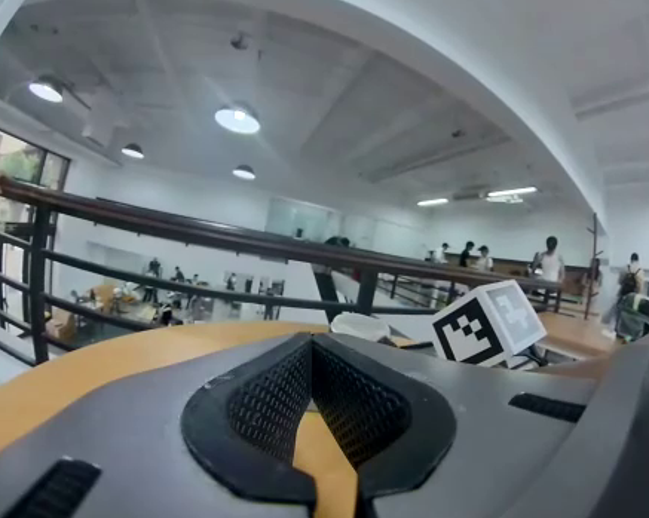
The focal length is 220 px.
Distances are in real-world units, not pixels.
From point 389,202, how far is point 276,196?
10.345 ft

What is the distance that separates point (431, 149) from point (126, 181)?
7.31 meters

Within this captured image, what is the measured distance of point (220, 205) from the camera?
5247 mm

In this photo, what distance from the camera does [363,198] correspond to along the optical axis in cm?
597.6

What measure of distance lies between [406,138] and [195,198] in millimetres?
5108

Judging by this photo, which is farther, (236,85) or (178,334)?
(236,85)

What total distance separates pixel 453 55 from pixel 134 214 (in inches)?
68.09

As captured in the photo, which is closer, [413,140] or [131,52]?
[131,52]

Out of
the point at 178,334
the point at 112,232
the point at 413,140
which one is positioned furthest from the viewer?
the point at 112,232

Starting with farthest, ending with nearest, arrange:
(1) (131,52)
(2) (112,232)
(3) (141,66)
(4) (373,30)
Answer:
(2) (112,232), (3) (141,66), (1) (131,52), (4) (373,30)

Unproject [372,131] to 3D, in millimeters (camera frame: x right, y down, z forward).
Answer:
(971, -2468, 3938)

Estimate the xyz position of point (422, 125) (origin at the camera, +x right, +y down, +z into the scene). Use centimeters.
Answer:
(179.0, -231.0, 342.1)

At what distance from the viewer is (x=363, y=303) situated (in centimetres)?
91.8

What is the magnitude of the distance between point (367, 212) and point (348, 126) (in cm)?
258.5

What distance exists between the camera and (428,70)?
99.1 cm

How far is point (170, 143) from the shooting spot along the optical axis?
163.35 inches

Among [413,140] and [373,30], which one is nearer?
[373,30]

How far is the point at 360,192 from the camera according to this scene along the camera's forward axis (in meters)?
5.92

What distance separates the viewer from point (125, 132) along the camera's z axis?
362.6cm

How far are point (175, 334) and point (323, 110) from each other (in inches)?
162.84

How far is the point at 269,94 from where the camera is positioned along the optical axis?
3116 mm

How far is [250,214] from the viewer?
5.48 metres

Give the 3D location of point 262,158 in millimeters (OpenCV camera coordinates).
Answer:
(-1497, -2424, 4936)
